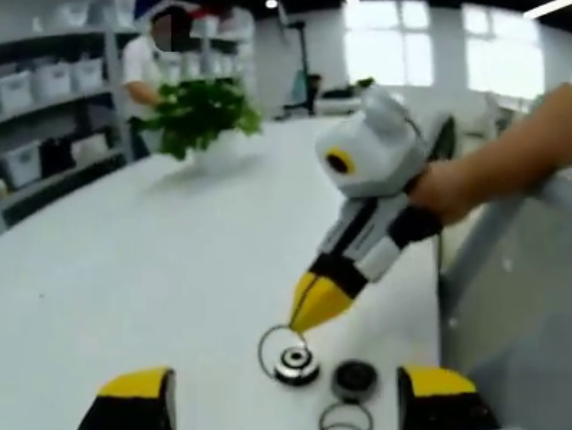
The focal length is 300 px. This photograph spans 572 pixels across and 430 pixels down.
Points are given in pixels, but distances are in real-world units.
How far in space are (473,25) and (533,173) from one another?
5.205 m

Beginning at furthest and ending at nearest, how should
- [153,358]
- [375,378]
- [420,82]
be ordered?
[420,82] → [153,358] → [375,378]

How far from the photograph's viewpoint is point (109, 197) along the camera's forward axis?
0.844 meters

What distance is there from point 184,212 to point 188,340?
1.293 feet

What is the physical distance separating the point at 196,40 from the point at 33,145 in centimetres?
224.7

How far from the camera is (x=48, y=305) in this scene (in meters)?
0.368

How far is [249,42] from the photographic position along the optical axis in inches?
160.29

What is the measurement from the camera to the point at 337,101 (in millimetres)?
3288

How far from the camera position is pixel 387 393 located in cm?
23.1

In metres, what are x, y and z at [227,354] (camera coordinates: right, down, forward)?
(-0.060, 0.145, 0.292)

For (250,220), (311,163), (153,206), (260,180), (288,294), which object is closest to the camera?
(288,294)

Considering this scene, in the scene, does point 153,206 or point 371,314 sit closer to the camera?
point 371,314

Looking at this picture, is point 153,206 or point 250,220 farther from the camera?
point 153,206

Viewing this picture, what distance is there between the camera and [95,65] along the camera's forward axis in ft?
5.965

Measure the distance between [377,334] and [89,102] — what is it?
3067mm

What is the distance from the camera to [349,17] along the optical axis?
422.0 cm

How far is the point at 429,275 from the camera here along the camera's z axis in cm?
37.7

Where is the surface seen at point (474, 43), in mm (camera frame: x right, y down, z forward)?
(2998, -2744, 3610)

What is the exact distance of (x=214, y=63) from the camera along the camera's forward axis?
3.486 metres

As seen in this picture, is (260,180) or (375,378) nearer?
(375,378)

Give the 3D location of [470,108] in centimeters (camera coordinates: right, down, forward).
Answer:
(294.3, -172.2, 403.0)

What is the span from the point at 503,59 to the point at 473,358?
5332 millimetres

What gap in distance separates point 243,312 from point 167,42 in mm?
1660
